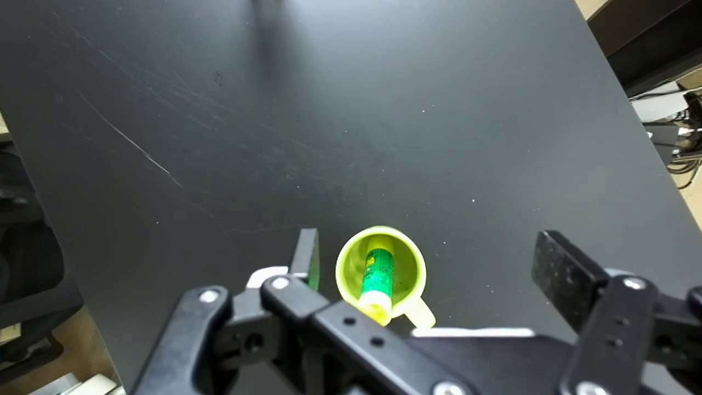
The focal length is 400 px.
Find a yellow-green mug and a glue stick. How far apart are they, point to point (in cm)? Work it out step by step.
Yellow-green mug: at (410, 306), depth ~ 39.4 cm
Glue stick: at (376, 288), depth ~ 37.0 cm
Gap in the image plane ~ 4.1 cm
Depth gap = 39.4 - 37.0 = 2.4 cm
Total distance = sqrt(gap in the image plane**2 + depth gap**2) = sqrt(4.1**2 + 2.4**2) = 4.8 cm
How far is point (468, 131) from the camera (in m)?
0.475
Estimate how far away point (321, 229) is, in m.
0.485
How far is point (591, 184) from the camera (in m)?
0.463
